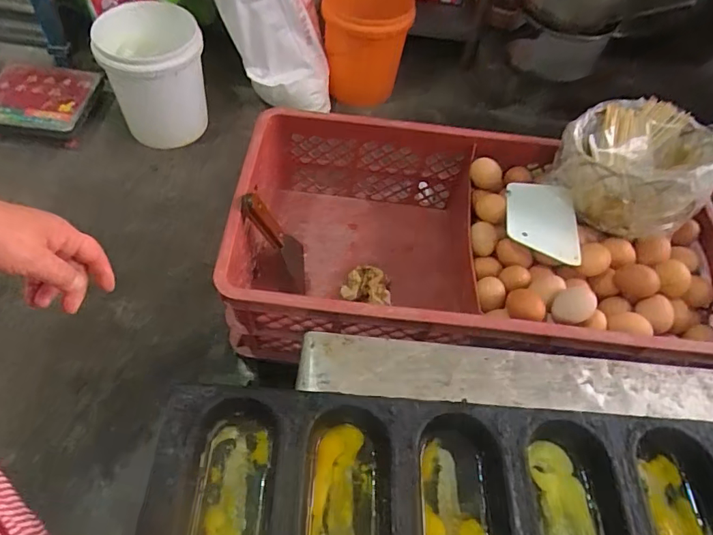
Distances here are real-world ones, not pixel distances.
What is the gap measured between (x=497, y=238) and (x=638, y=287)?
184 millimetres

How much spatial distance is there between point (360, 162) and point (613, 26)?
1407 millimetres

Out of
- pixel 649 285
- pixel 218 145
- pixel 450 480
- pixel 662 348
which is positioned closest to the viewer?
pixel 450 480

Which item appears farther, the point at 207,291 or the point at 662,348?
the point at 207,291

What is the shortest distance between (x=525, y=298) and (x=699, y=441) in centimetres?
22.1

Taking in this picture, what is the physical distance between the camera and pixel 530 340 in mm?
587

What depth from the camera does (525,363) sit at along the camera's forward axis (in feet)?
1.764

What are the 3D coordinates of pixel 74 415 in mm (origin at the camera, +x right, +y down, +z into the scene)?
(-658, 345, 1134)

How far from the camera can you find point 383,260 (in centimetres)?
84.6

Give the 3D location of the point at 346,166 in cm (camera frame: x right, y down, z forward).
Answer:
(-1.8, -17.0, 81.9)

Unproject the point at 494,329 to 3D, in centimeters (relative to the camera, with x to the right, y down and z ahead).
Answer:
(15.8, 7.1, 57.8)

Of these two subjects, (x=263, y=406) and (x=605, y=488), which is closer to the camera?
(x=263, y=406)

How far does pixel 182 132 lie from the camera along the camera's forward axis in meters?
1.550

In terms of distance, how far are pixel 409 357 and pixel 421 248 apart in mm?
352

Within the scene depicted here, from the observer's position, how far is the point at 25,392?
1.116 metres

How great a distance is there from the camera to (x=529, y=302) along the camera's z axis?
0.624 m

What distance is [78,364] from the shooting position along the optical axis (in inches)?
46.88

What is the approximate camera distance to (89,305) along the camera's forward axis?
1.285 meters

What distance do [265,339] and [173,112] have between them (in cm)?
109.2

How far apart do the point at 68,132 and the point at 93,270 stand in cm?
129.9

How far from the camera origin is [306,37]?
5.296 ft

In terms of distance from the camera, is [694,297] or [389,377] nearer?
[389,377]

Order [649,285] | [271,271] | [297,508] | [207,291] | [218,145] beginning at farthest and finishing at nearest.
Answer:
[218,145] > [207,291] > [271,271] > [649,285] > [297,508]
